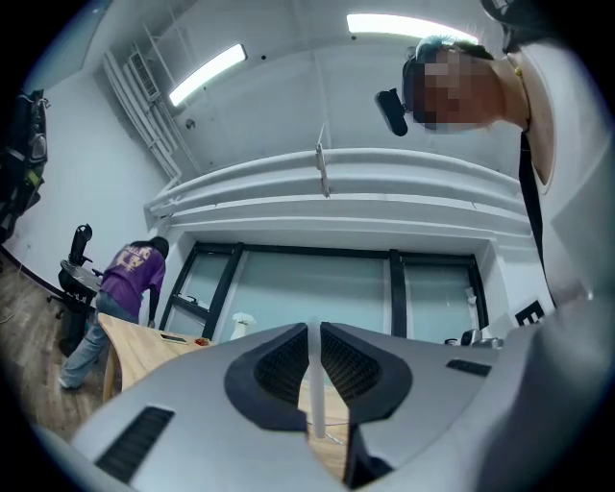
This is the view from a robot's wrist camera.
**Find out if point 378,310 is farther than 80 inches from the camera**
no

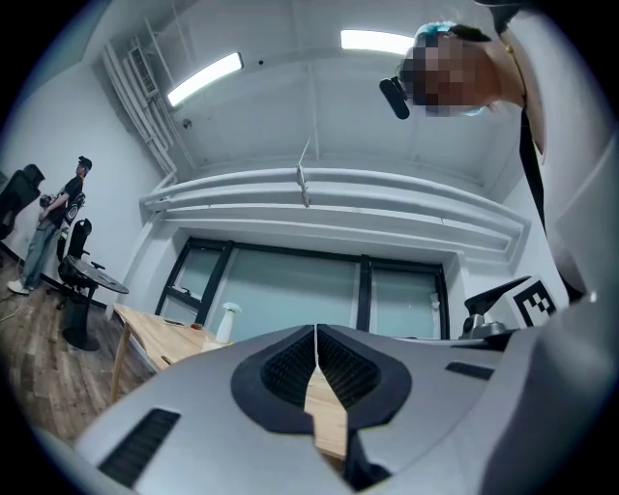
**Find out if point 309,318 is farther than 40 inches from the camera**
yes

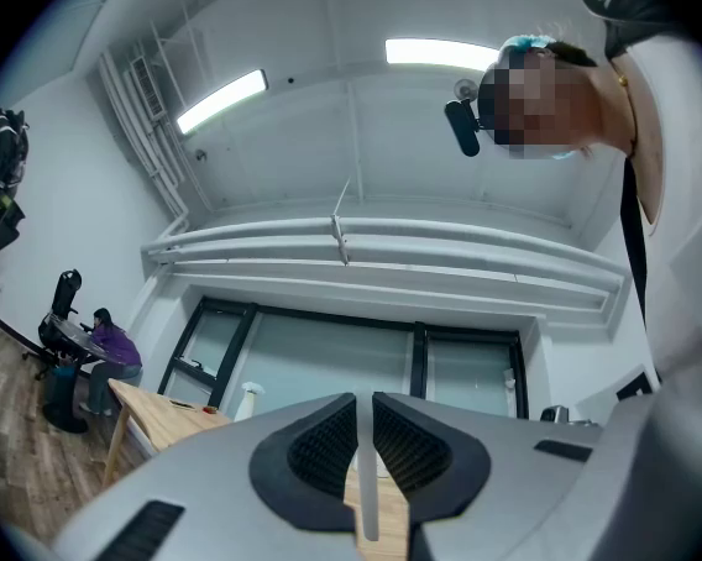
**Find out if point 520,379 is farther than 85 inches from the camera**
no

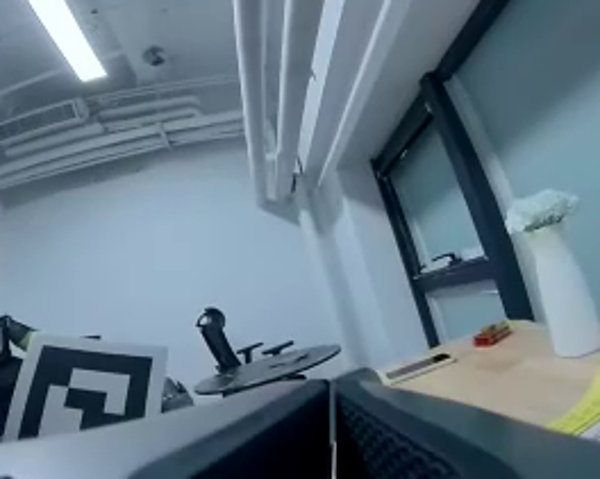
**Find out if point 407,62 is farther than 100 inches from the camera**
no

